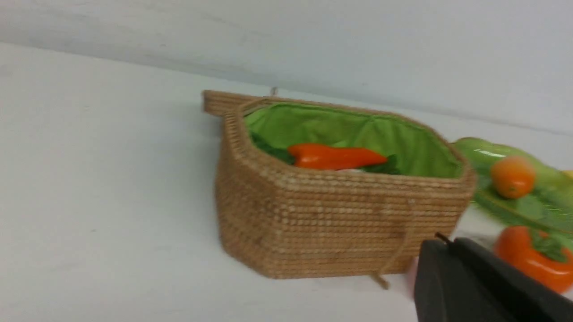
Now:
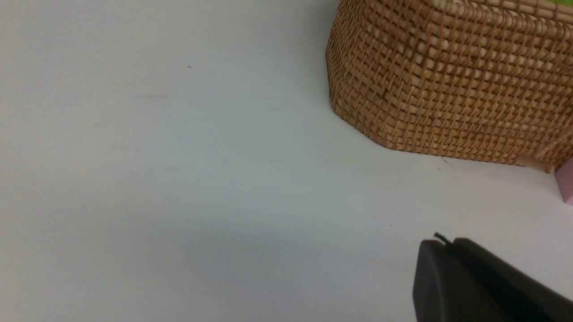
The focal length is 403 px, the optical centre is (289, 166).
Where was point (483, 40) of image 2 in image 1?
[318, 202]
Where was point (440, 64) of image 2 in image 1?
[293, 220]
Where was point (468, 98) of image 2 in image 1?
[320, 238]
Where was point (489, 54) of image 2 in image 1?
[325, 210]
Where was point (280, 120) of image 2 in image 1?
[178, 270]
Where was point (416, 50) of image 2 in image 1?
[273, 212]
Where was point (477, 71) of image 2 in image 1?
[320, 221]
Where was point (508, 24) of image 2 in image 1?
[331, 191]
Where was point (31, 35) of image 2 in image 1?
out of view
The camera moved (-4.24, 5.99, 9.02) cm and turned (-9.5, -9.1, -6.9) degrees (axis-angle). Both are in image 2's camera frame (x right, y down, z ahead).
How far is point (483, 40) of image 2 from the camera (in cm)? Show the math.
Match in image 1: (318, 202)
Lens distortion: small
Without the rotation = (318, 202) rotated by (9.5, 9.1, 6.9) degrees = (383, 142)
Disparity in y = 142 - 40 = 102 px
Pixels from centre = 142 - 166 = -24 px
Depth = (focal length * move down - pixels from centre * move ahead) / disparity = (403 * 5.99 - (-24) * 9.02) / 102 = (2413.97 - (-216.48)) / 102 = 2630.45 / 102 = 25.8 cm
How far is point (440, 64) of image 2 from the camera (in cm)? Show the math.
Match in image 1: (293, 220)
Lens distortion: small
Without the rotation = (293, 220) rotated by (9.5, 9.1, 6.9) degrees = (355, 157)
Disparity in y = 157 - 64 = 93 px
Pixels from centre = 157 - 166 = -9 px
Depth = (focal length * move down - pixels from centre * move ahead) / disparity = (403 * 5.99 - (-9) * 9.02) / 93 = (2413.97 - (-81.18)) / 93 = 2495.15 / 93 = 26.8 cm
